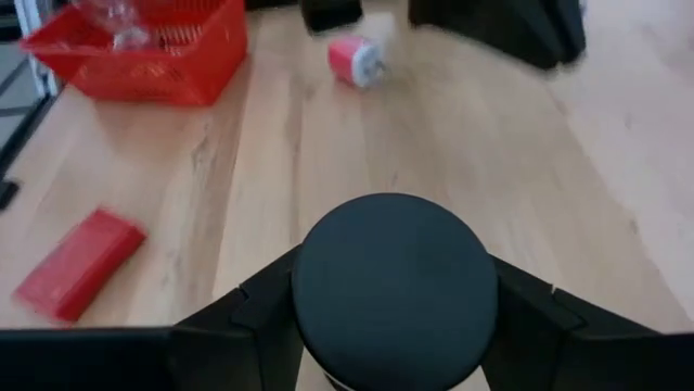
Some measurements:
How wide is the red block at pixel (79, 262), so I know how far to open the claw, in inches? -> Roughly 1.4 in.
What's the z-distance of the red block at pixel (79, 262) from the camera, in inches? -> Roughly 7.6 in.
